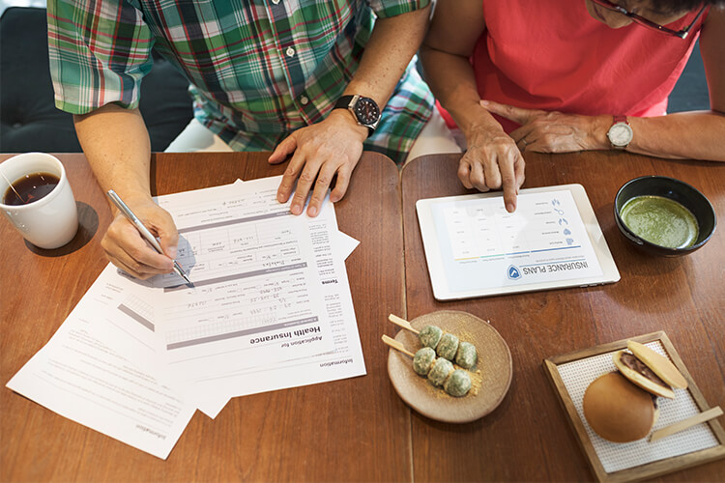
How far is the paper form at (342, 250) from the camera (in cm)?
79.7
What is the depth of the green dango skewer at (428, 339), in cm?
76.9
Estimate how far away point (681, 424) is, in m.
0.702
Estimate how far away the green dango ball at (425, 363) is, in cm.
74.7
